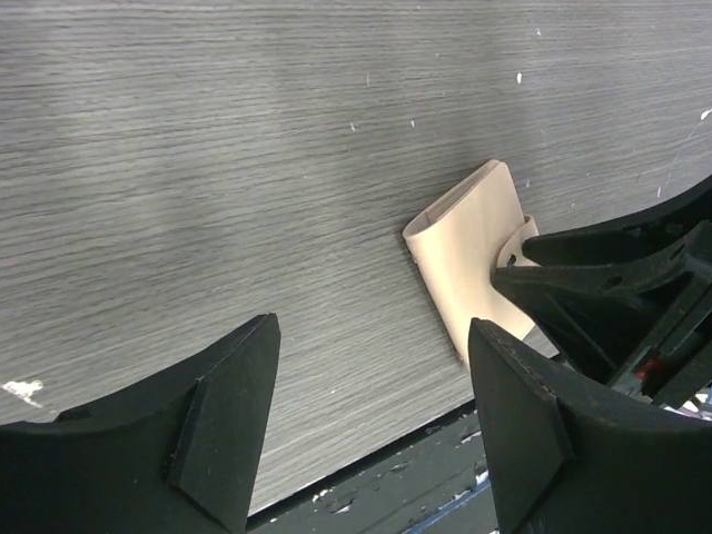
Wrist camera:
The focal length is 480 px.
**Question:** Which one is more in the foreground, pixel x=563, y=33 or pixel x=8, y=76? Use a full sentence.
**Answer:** Looking at pixel x=563, y=33 and pixel x=8, y=76, the camera sits closer to pixel x=8, y=76.

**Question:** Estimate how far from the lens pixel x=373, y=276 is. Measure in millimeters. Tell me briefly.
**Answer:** The image puts pixel x=373, y=276 at a depth of 244 millimeters.

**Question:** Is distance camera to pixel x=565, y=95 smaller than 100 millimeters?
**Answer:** no

